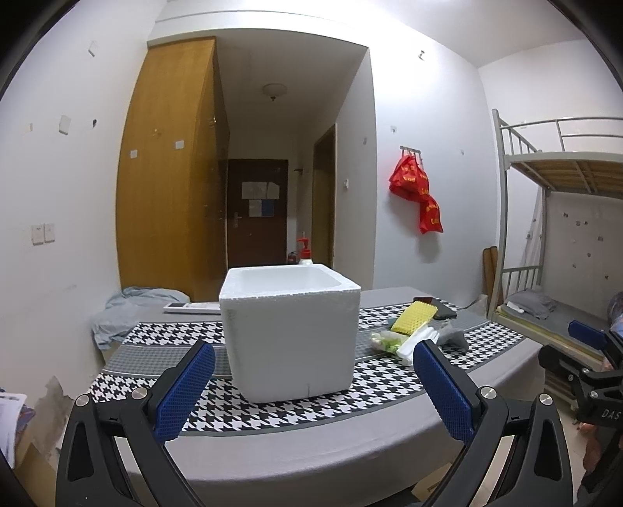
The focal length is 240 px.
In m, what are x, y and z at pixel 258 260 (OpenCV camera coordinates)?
(-0.941, -0.190, 4.059)

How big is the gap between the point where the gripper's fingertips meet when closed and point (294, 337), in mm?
162

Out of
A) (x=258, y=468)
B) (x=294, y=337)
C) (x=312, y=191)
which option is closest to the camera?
(x=258, y=468)

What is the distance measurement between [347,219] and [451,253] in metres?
0.990

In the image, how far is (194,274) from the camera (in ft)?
5.174

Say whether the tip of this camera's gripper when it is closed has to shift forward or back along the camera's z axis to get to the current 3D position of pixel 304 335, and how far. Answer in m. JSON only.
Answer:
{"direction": "forward", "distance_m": 0.157}

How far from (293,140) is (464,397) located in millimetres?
4409

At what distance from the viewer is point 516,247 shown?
1.781 meters

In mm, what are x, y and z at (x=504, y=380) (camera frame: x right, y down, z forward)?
(344, 195, 295)

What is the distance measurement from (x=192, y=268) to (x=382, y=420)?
157.3 centimetres

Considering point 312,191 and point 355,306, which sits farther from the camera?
point 312,191

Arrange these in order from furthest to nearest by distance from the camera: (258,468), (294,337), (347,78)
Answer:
(347,78), (294,337), (258,468)

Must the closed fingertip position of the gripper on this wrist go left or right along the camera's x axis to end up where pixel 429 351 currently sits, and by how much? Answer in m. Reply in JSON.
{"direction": "right", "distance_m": 0.052}

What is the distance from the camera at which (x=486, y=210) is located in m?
1.923

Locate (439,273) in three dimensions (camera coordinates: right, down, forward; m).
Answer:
(1.091, 0.015, 1.866)

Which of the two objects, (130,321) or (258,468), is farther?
(130,321)

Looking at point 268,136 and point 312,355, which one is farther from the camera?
point 268,136

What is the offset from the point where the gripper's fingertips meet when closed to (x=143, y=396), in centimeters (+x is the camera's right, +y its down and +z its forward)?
(-6.0, 1.0, -6.9)

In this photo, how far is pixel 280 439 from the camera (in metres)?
0.233

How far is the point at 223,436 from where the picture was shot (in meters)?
0.227

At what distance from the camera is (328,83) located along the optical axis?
2.045 m

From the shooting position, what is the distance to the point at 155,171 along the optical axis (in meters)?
1.240

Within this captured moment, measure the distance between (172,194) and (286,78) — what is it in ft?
5.923

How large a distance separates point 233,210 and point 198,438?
395.2 centimetres

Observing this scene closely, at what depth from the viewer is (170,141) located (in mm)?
1224

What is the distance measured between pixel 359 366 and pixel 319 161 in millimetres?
2964

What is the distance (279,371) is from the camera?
0.289 meters
